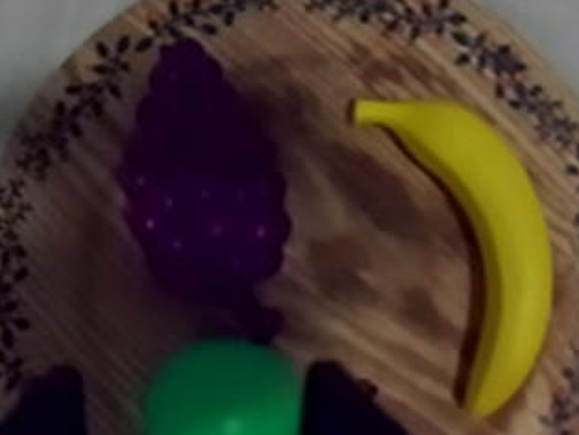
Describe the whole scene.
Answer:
A round wooden surface with a dark leaf pattern around its edge holds a bunch of purple grapes on the left and a curved yellow banana on the right. A rounded green object is at the bottom, between two dark shapes that are probably the gripper's fingers. A pale surface shows in the top corners.
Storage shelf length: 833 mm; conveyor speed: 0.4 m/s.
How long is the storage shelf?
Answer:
The storage shelf is 833 mm long.
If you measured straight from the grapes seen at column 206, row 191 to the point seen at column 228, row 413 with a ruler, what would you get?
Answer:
The straight-line distance between the grapes seen at column 206, row 191 and the point seen at column 228, row 413 is 8.2 cm.
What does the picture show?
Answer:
A yellow banana, a bunch of purple grapes and a rounded green object are on or over a round wooden surface with a leafy border.
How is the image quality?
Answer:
The image is dim and rather blurry.
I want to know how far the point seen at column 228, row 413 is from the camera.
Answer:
The distance between the camera and the point seen at column 228, row 413 comes out to 25.4 cm.
